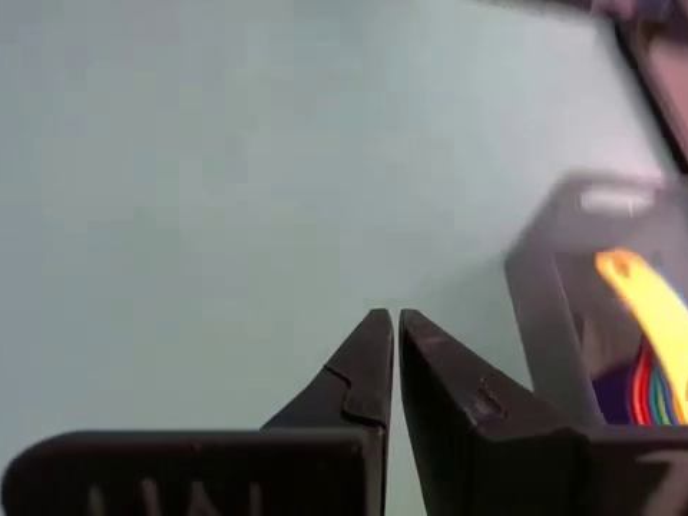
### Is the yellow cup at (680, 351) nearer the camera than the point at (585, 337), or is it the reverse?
The yellow cup at (680, 351).

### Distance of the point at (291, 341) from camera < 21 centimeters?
No.

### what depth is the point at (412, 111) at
Approx. 38.1 centimeters.

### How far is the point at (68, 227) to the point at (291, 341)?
Approx. 14.7 centimeters.

